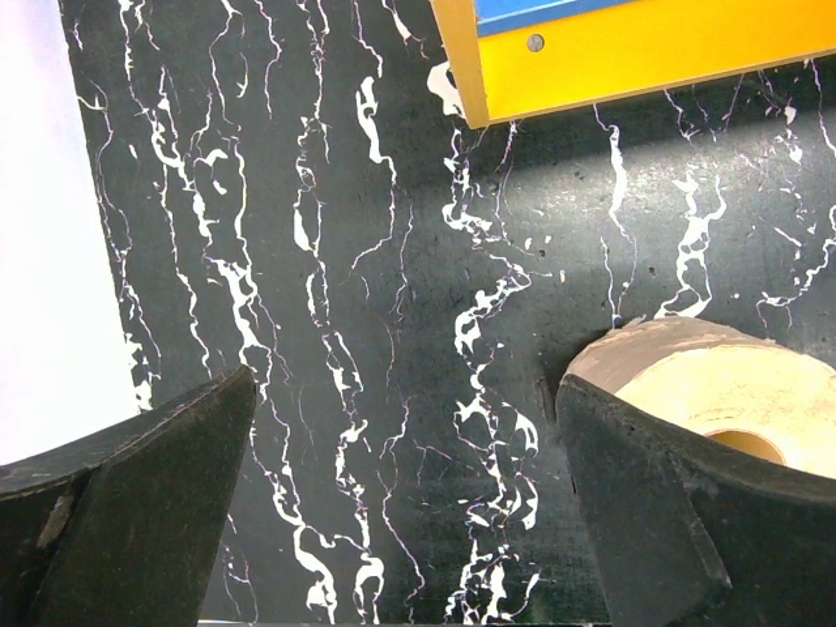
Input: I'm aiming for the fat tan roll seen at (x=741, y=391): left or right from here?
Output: right
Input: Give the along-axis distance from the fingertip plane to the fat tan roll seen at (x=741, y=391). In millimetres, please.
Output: about 26 millimetres
